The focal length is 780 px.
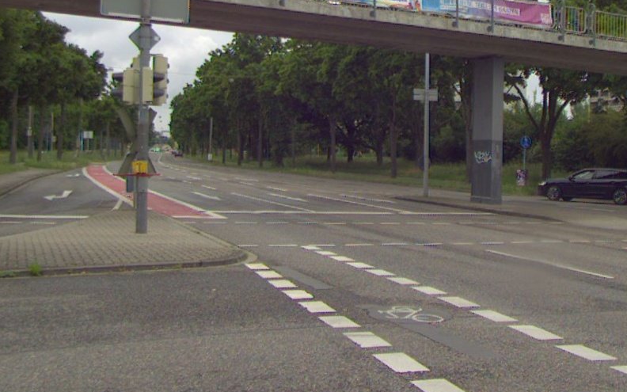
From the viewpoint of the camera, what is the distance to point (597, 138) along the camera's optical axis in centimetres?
5444

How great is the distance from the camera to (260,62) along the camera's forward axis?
253 ft

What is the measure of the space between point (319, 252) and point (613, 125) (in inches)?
1920

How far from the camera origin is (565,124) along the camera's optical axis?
59.5 m

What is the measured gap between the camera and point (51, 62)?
47.4 metres

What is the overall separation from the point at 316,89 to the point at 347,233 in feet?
203

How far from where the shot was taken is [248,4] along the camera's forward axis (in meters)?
22.3

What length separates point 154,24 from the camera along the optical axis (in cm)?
1407

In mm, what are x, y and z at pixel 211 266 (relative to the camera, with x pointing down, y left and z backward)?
(716, 1088, -8455)

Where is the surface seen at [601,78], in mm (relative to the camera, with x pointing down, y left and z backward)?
(-5748, -14638, -38962)

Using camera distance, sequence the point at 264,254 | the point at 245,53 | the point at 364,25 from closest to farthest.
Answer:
1. the point at 264,254
2. the point at 364,25
3. the point at 245,53

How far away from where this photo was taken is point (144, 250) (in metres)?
9.68

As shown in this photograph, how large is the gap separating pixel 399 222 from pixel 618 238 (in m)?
3.99

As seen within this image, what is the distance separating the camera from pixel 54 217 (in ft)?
44.3

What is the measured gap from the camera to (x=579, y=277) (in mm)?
8531

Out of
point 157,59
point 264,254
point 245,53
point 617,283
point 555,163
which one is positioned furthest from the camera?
point 245,53

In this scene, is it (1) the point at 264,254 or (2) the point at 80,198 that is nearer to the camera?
(1) the point at 264,254

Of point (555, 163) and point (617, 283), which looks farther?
point (555, 163)

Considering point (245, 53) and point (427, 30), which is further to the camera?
point (245, 53)

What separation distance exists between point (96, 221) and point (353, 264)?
18.2ft

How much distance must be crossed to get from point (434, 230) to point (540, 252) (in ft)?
10.6

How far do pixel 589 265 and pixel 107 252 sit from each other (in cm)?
590

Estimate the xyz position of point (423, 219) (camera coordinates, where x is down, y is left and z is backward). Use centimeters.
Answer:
(46, -229, -1611)
